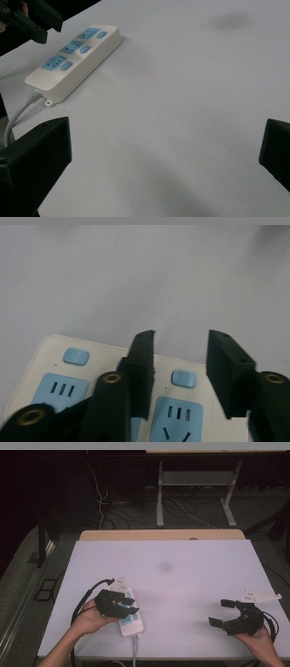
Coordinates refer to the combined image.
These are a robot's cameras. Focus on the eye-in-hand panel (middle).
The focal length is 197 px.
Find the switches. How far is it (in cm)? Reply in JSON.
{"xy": [183, 379], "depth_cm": 14.8}
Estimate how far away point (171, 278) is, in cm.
22.4
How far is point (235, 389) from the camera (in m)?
0.075
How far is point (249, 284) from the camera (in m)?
0.229
